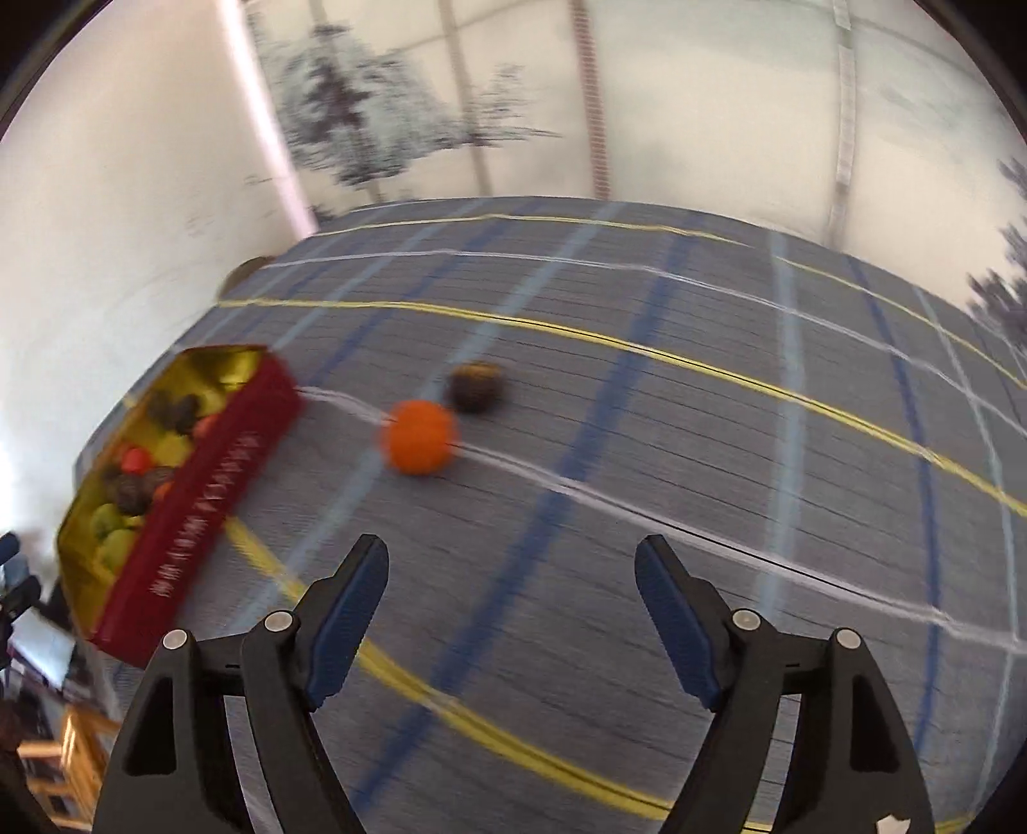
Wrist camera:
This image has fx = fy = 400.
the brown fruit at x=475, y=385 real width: 3.2 centimeters.
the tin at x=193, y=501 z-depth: 16.9 centimeters.
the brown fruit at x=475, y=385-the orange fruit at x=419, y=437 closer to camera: The orange fruit.
